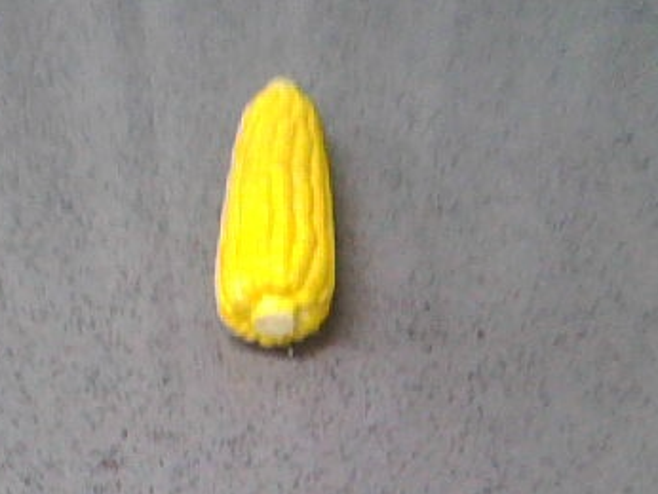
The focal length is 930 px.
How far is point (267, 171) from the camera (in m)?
0.416
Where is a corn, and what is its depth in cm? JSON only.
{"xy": [274, 276], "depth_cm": 37.2}
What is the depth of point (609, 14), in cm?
59.2
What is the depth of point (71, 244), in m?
0.450
